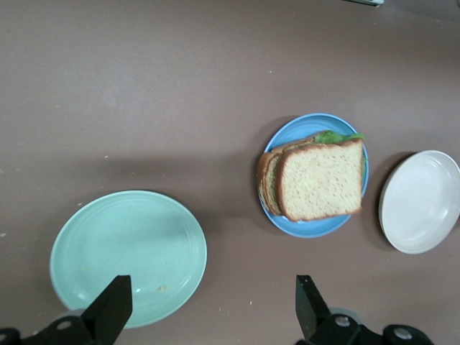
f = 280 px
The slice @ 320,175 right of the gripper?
Yes.
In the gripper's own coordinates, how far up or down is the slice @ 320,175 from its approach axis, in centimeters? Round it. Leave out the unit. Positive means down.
-4
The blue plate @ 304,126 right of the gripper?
Yes.
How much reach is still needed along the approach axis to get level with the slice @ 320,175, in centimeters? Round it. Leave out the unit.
24
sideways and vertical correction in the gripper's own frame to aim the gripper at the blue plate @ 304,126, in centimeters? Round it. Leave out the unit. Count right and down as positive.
12, -11
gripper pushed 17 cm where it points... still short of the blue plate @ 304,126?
Yes.
